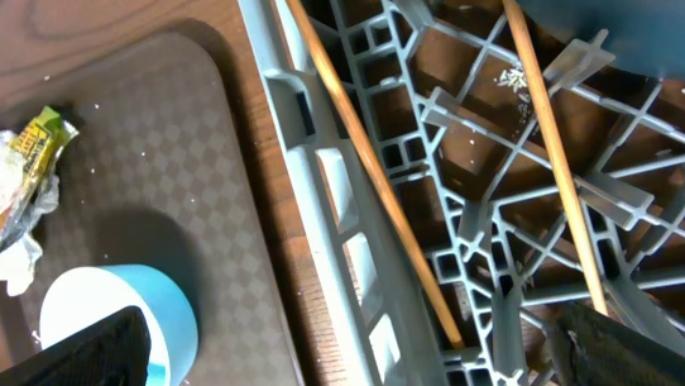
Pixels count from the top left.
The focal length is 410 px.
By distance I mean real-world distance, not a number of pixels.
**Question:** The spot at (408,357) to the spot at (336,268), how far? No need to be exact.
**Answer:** 7cm.

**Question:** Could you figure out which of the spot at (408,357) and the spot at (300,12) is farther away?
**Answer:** The spot at (408,357).

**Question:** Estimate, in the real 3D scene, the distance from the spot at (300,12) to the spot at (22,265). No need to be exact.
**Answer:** 35cm.

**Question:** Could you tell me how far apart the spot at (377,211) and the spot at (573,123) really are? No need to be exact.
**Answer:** 11cm.

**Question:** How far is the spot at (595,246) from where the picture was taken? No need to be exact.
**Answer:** 20cm.

